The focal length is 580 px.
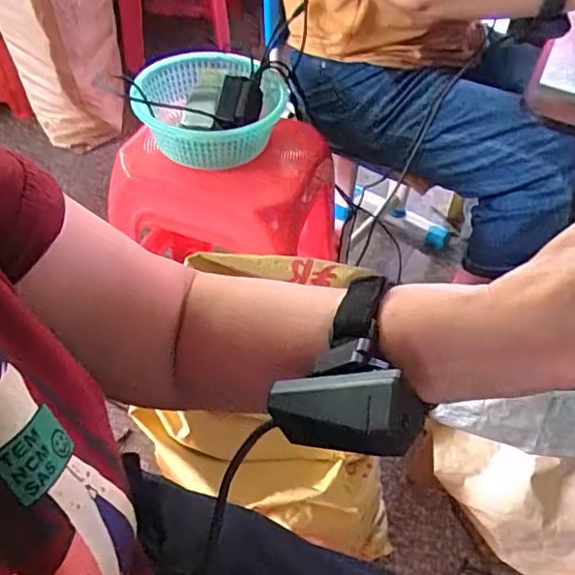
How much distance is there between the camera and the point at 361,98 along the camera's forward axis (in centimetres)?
98.4

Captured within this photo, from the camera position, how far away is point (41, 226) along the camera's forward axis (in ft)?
0.94

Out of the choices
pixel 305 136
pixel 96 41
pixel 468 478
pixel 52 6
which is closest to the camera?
pixel 468 478

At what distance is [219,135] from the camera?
865 millimetres

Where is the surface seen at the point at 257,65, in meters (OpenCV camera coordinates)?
(-0.051, -0.387, 1.003)

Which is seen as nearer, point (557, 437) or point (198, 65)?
point (557, 437)

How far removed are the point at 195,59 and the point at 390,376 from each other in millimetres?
880

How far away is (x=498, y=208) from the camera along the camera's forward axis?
3.359ft

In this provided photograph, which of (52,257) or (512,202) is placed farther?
(512,202)

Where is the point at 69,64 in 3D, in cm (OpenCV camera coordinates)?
(-61.7, -63.1, 163.0)

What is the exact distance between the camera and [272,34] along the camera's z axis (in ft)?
3.66

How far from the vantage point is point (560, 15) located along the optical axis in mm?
749

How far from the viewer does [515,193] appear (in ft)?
3.17

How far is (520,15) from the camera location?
2.494 ft

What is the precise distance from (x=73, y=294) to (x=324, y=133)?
814mm

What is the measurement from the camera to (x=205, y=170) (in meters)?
0.90

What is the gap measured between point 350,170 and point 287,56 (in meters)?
0.27

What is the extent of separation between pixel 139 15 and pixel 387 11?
1.43 m

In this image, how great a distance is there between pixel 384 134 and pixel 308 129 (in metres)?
0.15

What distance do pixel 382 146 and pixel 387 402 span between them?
2.730ft

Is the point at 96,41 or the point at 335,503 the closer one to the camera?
the point at 335,503

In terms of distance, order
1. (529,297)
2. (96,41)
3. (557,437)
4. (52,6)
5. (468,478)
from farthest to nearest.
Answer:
(96,41)
(52,6)
(468,478)
(557,437)
(529,297)

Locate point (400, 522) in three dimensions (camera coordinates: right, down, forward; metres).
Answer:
(0.212, 0.441, 1.083)
